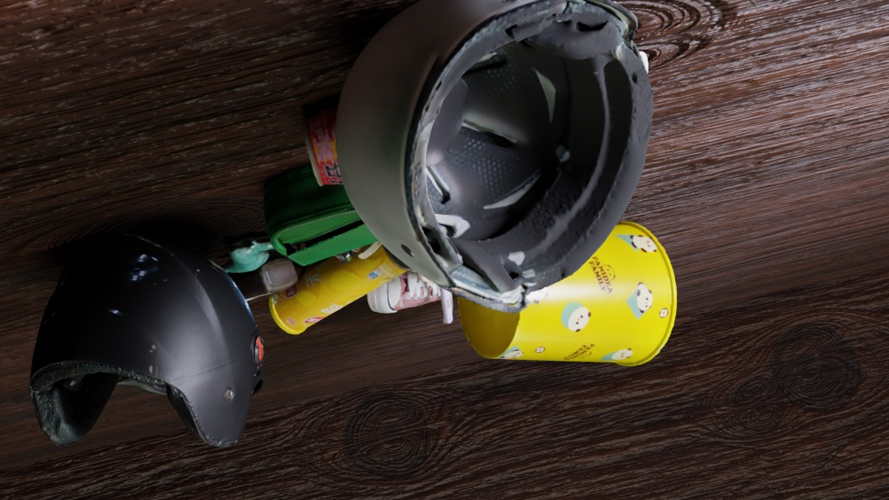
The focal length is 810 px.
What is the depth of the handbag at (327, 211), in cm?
83.9
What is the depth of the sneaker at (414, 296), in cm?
119.8
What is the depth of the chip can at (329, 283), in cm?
108.8
